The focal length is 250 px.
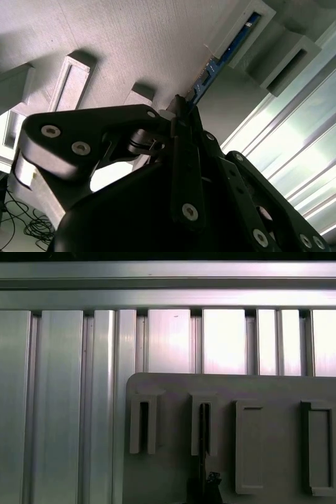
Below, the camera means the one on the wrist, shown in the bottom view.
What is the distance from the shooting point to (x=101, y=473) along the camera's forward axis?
17.5 cm

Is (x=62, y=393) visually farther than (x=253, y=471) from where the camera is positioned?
Yes

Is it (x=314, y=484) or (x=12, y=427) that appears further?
(x=12, y=427)

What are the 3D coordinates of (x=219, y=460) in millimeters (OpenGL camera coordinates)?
(35, -56, -165)

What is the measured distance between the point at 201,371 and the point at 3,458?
0.154m

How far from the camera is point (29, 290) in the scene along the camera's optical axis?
0.618 ft

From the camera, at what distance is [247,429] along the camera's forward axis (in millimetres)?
157

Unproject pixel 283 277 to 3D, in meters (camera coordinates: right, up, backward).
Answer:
(0.086, 0.074, -0.176)

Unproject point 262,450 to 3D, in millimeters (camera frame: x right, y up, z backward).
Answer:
(64, -49, -164)

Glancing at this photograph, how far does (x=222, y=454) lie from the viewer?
16.5 centimetres

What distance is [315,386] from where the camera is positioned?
0.165 metres

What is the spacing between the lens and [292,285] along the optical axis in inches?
6.99

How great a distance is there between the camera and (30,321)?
18.5cm

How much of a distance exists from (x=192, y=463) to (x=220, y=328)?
0.097 meters

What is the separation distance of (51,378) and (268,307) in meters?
0.167

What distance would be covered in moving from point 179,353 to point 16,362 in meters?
0.119

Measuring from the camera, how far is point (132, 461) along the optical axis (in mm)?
168

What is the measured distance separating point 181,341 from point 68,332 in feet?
0.274

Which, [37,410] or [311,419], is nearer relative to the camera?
[311,419]

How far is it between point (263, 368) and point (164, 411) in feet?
0.252

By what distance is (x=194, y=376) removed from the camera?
170mm
